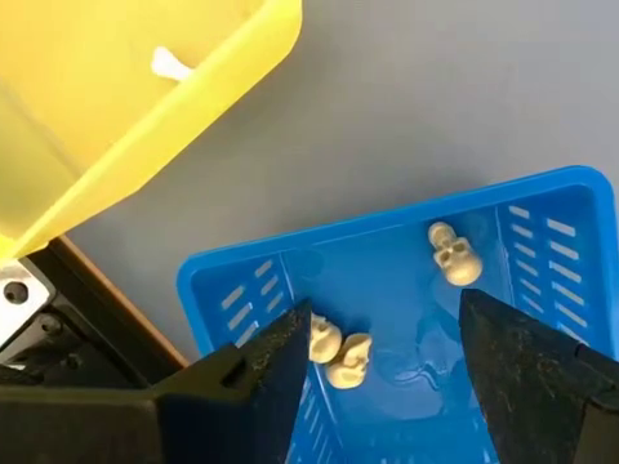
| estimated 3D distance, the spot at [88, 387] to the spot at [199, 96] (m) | 0.12 |
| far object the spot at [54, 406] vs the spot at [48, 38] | spot at [48, 38] |
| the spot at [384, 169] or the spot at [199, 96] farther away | spot at [384, 169] |
